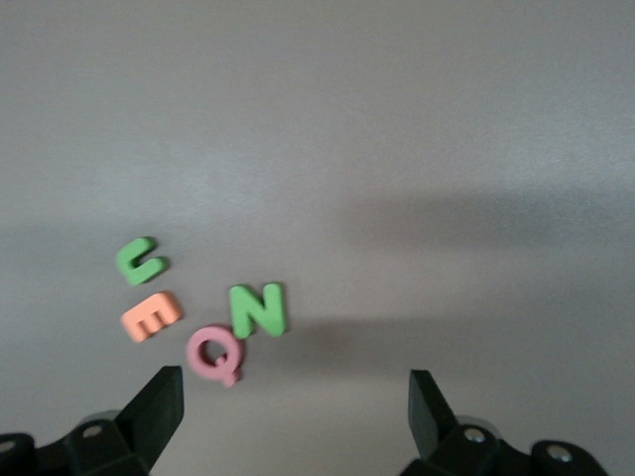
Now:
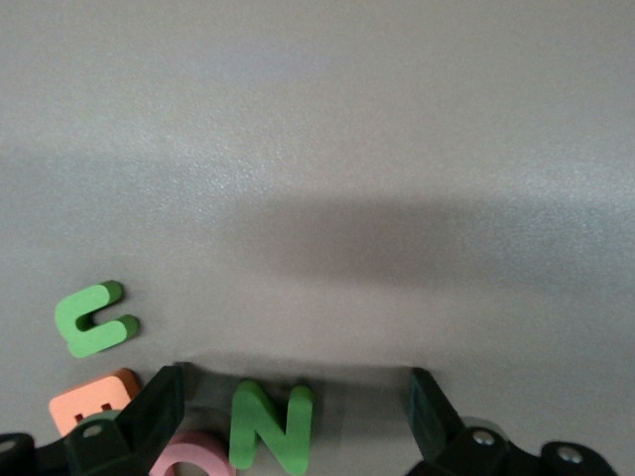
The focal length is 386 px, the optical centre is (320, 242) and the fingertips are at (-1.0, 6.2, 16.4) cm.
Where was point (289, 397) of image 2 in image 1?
[264, 288]
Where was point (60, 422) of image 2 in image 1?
[128, 327]
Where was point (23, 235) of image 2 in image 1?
[79, 207]
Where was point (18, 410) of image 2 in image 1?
[100, 324]
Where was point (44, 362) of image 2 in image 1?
[111, 291]
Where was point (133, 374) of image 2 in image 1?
[170, 293]
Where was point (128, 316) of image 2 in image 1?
[160, 257]
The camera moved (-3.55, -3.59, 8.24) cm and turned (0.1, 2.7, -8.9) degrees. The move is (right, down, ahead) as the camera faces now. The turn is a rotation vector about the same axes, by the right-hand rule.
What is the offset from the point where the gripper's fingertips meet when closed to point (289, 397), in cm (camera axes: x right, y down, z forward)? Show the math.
Same point in image 1: (264, 288)
Lens distortion: small
Without the rotation = (264, 288) rotated by (-0.1, -2.7, 8.9) degrees = (239, 278)
Disparity in y = 278 − 397 = -119 px
Pixels from centre = 278 − 242 = 36 px
Depth = (focal length × move down − pixels from centre × move ahead) / disparity = (386 × (-3.59) − 36 × 8.24) / (-119) = (-1385.74 − 296.64) / (-119) = -1682.38 / (-119) = 14.1 cm
Right of the camera = (x − centre x) × depth / focal length = (289 − 320) × 14.1 / 386 = -1.1 cm
Down from the camera = (y − centre y) × depth / focal length = (397 − 242) × 14.1 / 386 = 5.7 cm
From the fingertips = (right, down, depth) − fingertips = (-1.1, 5.7, 14.1) − (-1.0, 6.2, 16.4) = (-0.1, -0.5, -2.3) cm
Between the fingers? yes
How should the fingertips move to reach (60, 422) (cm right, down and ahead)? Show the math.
Same point in image 1: (128, 327)
Lens distortion: small
Without the rotation = (128, 327) rotated by (-0.1, -2.7, 8.9) degrees = (93, 297)
Disparity in y = 297 − 422 = -125 px
Pixels from centre = 297 − 242 = 55 px
Depth = (focal length × move down − pixels from centre × move ahead) / disparity = (386 × (-3.59) − 55 × 8.24) / (-125) = (-1385.74 − 453.2) / (-125) = -1838.94 / (-125) = 14.7 cm
Right of the camera ≈ -10.1 cm
Down from the camera ≈ 7.0 cm
From the fingertips = (right, down, depth) − fingertips = (-10.1, 7.0, 14.7) − (-1.0, 6.2, 16.4) = (-9.1, 0.8, -1.7) cm
Between the fingers? no
